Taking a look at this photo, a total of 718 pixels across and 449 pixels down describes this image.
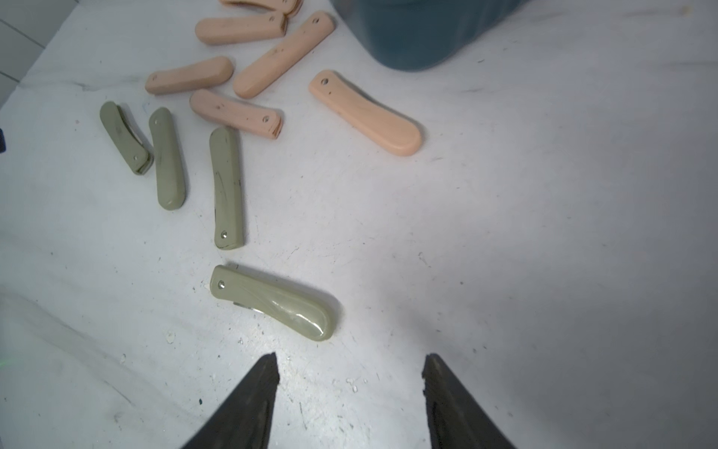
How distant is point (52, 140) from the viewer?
0.964 ft

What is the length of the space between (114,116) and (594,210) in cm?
40.7

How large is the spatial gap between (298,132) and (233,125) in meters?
0.059

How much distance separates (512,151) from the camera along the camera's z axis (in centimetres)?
15.5

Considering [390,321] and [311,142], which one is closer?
[390,321]

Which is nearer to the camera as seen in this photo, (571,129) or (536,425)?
(536,425)

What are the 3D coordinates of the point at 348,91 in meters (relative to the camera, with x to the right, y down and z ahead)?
(-0.001, -0.091, 0.185)

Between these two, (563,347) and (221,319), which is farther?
(221,319)

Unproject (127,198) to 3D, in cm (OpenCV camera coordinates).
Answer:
(-21.2, -2.3, 24.0)

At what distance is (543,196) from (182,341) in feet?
0.863

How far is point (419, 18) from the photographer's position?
0.138 meters

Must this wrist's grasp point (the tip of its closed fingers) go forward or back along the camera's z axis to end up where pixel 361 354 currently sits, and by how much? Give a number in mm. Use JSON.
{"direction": "forward", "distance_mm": 60}

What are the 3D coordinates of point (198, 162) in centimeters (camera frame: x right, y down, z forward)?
(-13.6, -5.2, 22.6)

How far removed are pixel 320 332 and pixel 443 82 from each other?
17.9 centimetres

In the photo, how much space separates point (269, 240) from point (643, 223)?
0.730ft

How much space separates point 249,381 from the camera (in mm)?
78

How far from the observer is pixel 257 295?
6.77 inches

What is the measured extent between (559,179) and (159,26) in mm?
408

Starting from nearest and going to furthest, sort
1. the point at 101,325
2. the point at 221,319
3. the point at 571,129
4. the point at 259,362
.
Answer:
1. the point at 259,362
2. the point at 571,129
3. the point at 221,319
4. the point at 101,325

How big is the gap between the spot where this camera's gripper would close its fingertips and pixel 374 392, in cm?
7.0

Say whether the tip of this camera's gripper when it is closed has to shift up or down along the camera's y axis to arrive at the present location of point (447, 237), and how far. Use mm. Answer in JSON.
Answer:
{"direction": "up", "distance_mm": 43}

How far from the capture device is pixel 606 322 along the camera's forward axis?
0.127 meters

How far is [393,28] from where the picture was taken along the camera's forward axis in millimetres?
147

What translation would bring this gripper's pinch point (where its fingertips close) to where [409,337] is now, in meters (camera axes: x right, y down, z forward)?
(0.035, 0.012, 0.055)

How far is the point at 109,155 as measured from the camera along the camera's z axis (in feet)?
0.855

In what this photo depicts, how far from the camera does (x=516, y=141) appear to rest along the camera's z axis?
0.156m

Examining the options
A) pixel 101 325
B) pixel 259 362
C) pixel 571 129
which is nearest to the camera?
pixel 259 362
